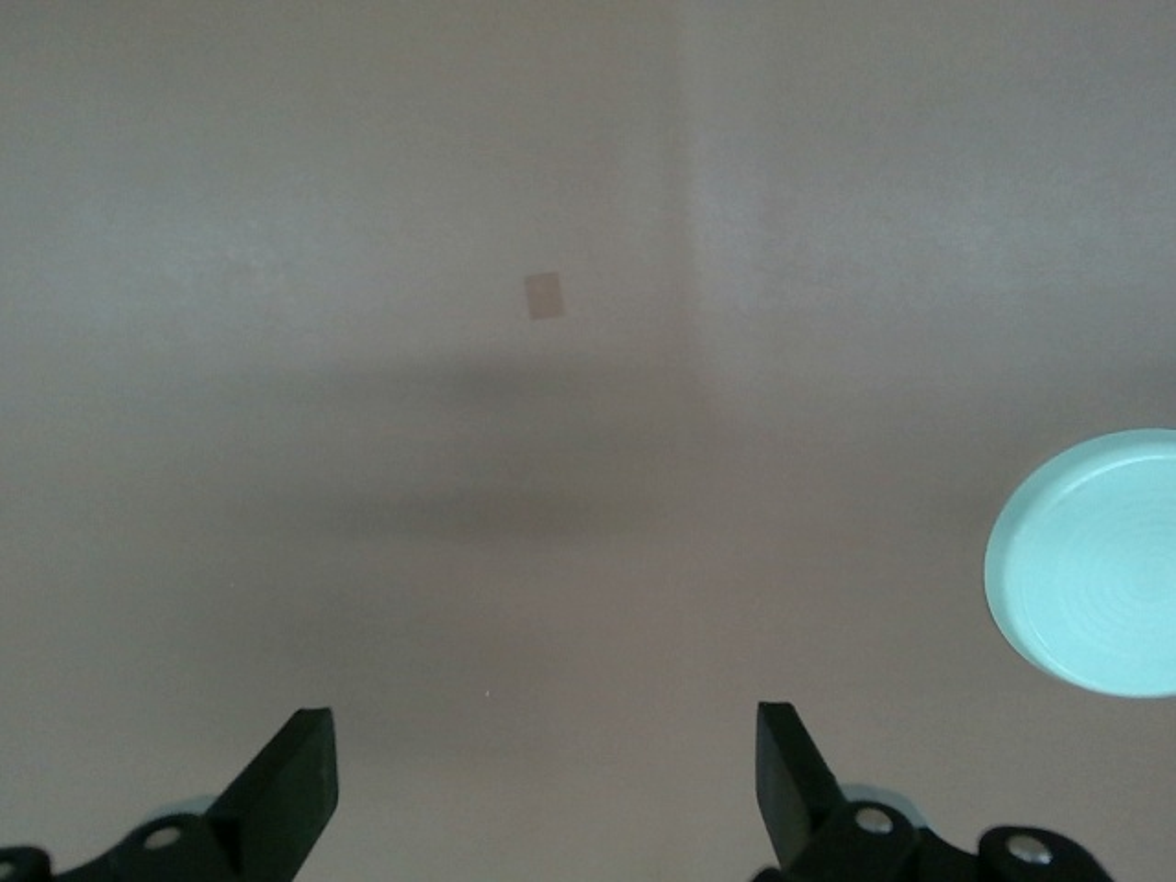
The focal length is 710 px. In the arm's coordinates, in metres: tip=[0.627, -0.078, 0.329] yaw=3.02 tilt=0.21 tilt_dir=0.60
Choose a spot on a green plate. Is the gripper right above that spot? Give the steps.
Green plate: at (1097, 563)
Spot straight below the gripper: (656, 429)
Gap right in the picture ≈ 0.278 m
Gap up in the picture ≈ -0.077 m
Picture right, in the arm's axes = (cos(yaw), sin(yaw)) = (cos(3.02), sin(3.02)) = (-0.993, 0.121)
Picture up, in the arm's axes = (-sin(yaw), cos(yaw)) = (-0.121, -0.993)
Move = gap right × picture right + gap up × picture up = 0.278 × (-0.993, 0.121) + (-0.077) × (-0.121, -0.993) = (-0.267, 0.110) m
Target = tip + move = (0.627, -0.078) + (-0.267, 0.110) = (0.360, 0.032) m
Distance to move = √((-0.267)² + 0.110²) = 0.289 m
Lined up (within 0.02 m)? 0.289 ≥ 0.02, so no
